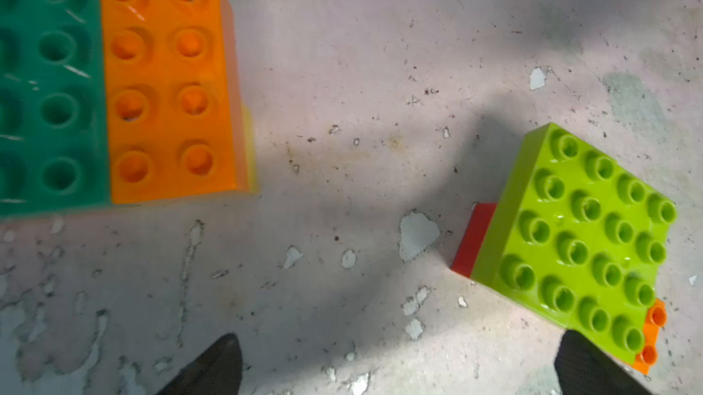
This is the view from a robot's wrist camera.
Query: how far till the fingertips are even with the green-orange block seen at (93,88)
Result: 2.5 cm
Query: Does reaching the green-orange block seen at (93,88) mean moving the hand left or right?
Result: left
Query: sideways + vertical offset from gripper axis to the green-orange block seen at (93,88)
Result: 8.5 cm to the left, 6.3 cm up
